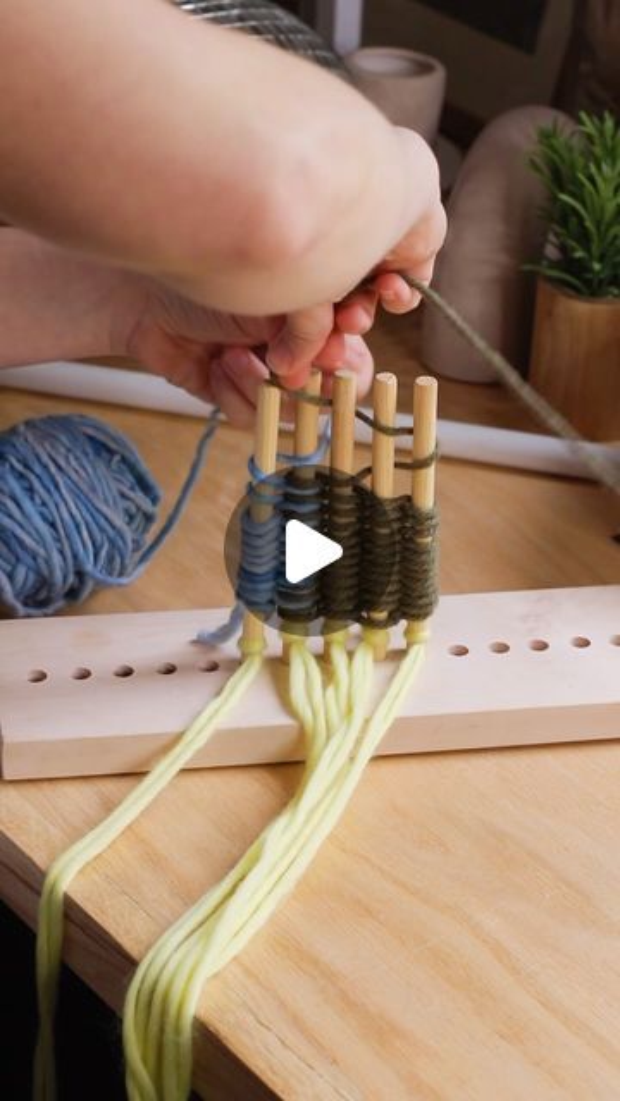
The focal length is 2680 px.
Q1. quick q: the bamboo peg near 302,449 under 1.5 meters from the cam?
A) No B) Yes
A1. B

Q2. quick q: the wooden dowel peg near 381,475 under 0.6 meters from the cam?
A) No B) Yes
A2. A

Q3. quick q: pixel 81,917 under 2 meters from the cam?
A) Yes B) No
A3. A

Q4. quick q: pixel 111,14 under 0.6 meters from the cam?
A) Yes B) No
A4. B

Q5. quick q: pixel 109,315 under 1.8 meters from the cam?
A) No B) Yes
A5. B

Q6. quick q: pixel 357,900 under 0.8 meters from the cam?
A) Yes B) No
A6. B

